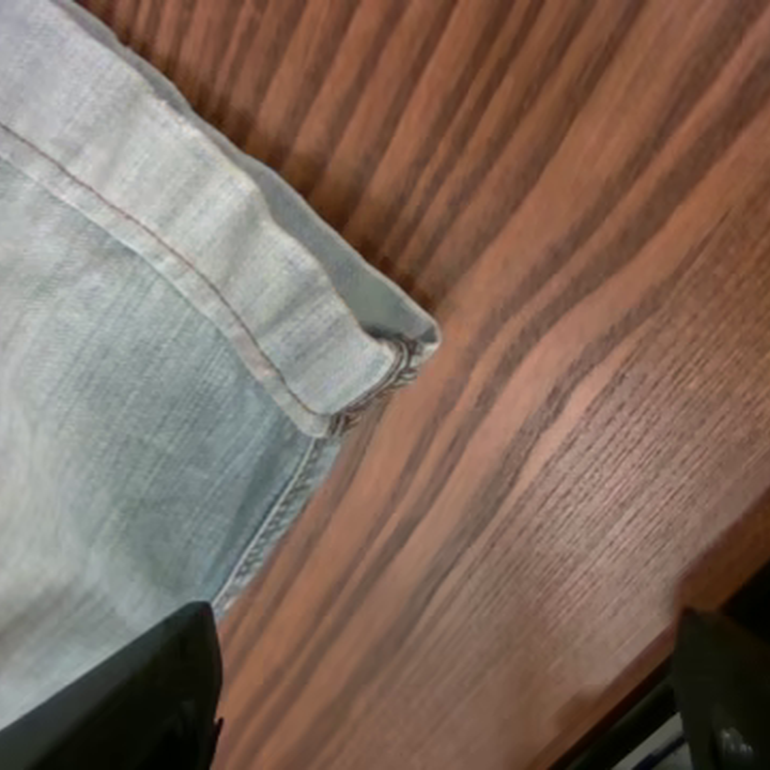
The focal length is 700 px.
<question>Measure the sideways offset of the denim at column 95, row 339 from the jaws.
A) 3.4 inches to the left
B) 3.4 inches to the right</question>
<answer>A)</answer>
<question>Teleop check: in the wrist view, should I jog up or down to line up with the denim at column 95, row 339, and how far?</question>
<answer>0.5 inches up</answer>
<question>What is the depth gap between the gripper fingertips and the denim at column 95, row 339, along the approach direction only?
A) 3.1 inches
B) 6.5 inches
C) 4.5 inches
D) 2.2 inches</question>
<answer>A)</answer>
